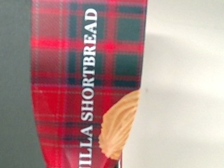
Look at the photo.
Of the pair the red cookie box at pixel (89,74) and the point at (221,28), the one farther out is the point at (221,28).
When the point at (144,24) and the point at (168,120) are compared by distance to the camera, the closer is the point at (144,24).
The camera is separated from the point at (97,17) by 9.0 cm.
